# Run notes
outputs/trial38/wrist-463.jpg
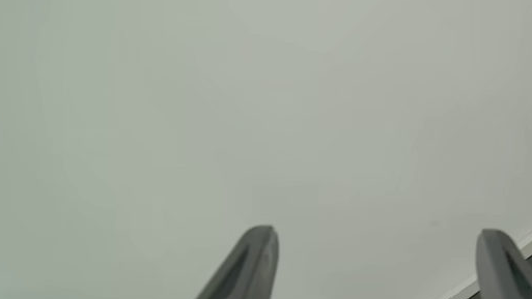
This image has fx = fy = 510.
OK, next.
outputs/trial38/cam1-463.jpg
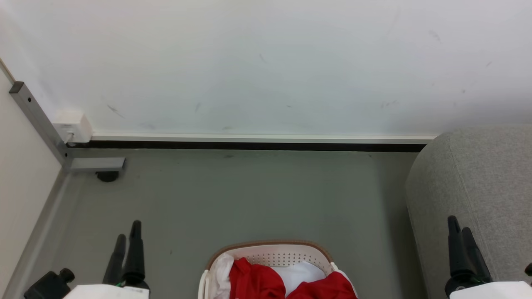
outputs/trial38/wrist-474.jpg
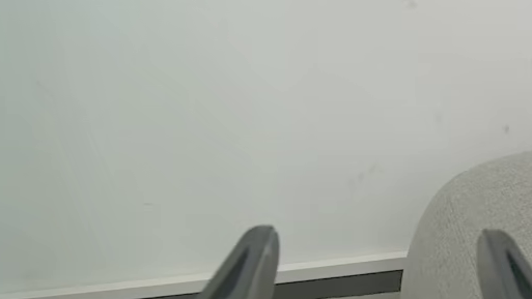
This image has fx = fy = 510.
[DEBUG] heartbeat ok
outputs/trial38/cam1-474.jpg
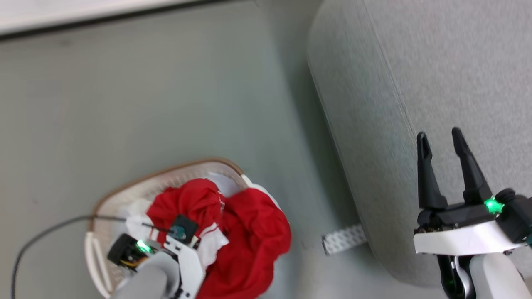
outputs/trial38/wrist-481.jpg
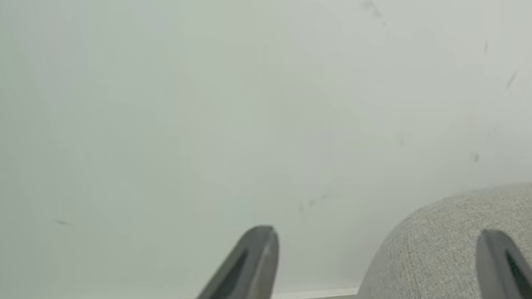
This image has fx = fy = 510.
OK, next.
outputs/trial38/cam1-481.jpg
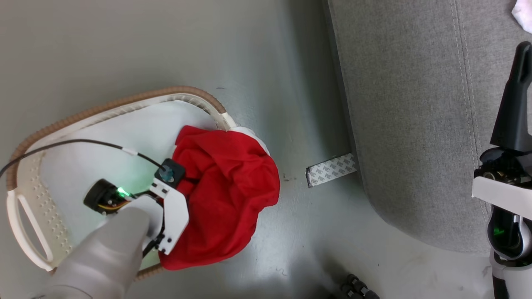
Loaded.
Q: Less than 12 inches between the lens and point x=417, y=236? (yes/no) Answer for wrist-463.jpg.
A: No
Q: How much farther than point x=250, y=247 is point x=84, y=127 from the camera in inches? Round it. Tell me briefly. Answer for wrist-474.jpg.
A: About 23 inches.
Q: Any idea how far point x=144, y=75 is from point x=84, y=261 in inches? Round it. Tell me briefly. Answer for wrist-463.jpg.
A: My estimate is 14 inches.
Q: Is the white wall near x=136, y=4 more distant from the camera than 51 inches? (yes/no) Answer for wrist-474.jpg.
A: No
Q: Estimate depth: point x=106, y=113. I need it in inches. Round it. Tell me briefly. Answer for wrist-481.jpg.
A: Its depth is about 23 inches.
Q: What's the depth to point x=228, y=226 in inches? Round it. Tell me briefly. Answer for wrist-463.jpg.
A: That's 32 inches.
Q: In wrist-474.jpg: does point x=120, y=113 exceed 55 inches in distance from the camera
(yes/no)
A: No
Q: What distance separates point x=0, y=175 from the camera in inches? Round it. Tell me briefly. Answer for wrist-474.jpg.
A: Its depth is about 29 inches.
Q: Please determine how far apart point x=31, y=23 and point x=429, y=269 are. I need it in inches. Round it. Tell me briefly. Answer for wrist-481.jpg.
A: It comes to 18 inches.
